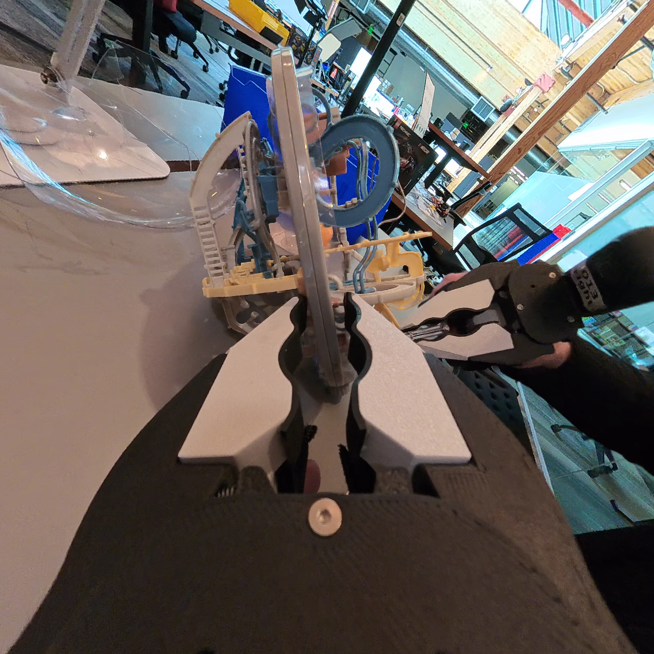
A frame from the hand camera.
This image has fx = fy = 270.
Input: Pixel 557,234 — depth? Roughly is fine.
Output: About 387 cm.
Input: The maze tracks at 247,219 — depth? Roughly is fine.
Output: About 15 cm.
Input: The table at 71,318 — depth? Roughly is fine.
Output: About 17 cm.
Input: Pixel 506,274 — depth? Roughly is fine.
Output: About 25 cm.
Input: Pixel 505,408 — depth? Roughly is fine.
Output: About 36 cm.
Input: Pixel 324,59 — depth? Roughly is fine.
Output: About 276 cm.
